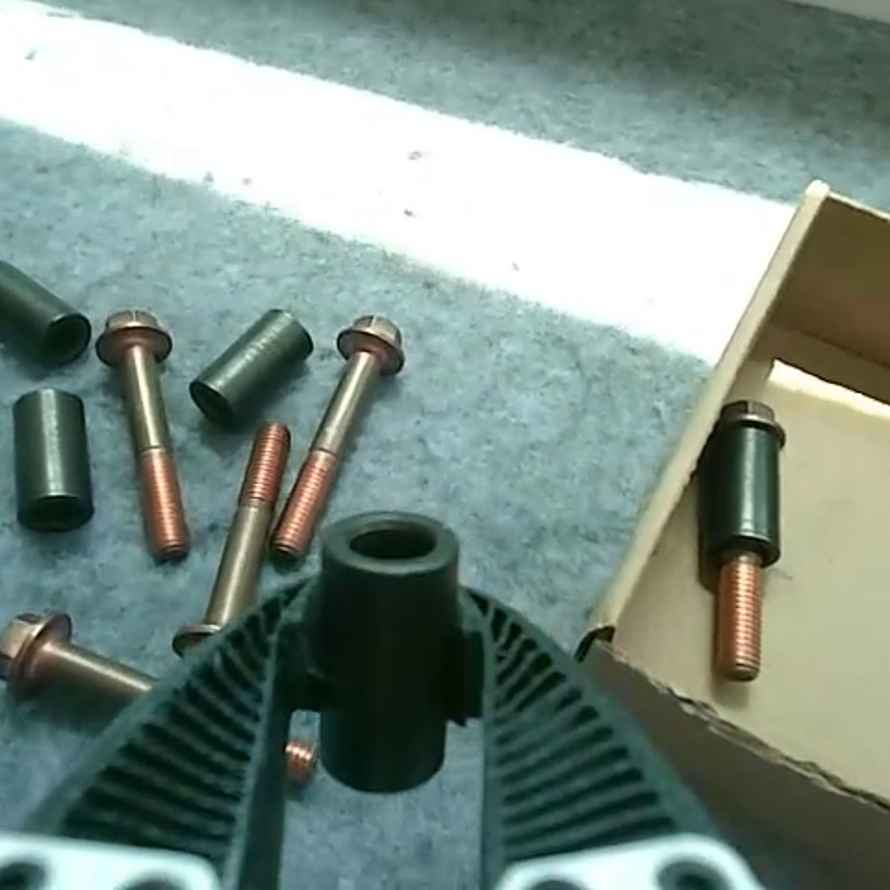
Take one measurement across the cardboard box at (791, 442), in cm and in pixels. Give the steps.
Physical size ≈ 14.8 cm
Opposite edges: (791, 219), (791, 837)
Apparent size = 837 - 219 = 618 px
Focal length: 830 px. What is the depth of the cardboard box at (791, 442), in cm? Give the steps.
Depth = focal length * physical size / apparent size = 830 * 14.8 / 618 = 19.9 cm
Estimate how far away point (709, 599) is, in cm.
21.4
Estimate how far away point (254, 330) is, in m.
0.238
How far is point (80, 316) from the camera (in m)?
0.241
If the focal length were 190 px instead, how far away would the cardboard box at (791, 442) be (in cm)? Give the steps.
Depth = focal length * physical size / apparent size = 190 * 14.8 / 618 = 4.6 cm
